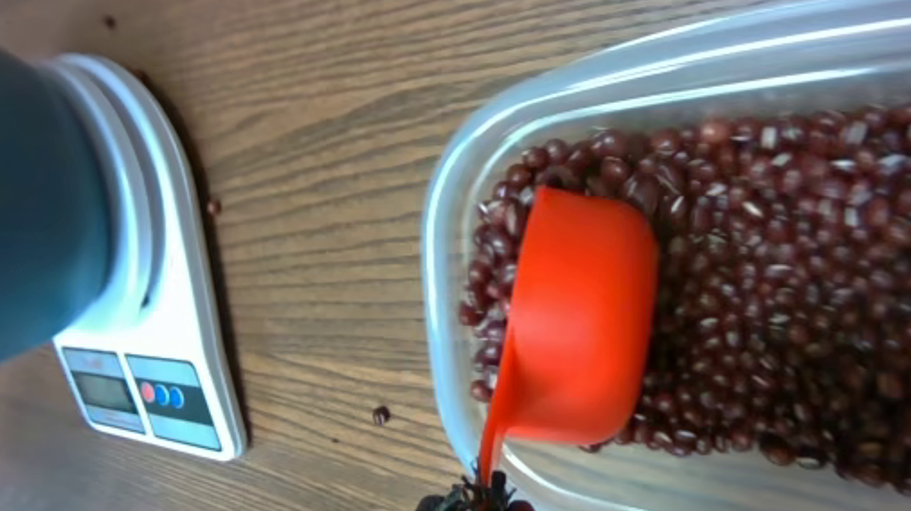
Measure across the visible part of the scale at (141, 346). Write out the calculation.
True span ≈ 21.5 cm
Edge pixels: (84, 57), (160, 445)
Span in the image = √((160 − 84)² + (445 − 57)²) = 395 px
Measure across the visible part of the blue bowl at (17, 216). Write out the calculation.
True span ≈ 12.8 cm
Edge pixels: (17, 60), (17, 353)
Span in the image = 353 − 60 = 293 px
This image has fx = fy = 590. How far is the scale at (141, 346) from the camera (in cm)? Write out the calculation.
Distance from the camera = focal length × true span / span in the image = 590 × 21.5 / 395 = 32.1 cm
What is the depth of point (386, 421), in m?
0.273
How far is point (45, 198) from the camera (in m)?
0.241
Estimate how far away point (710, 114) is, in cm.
13.7
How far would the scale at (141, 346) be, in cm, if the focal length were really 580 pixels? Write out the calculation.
Distance from the camera = focal length × true span / span in the image = 580 × 21.5 / 395 = 31.6 cm
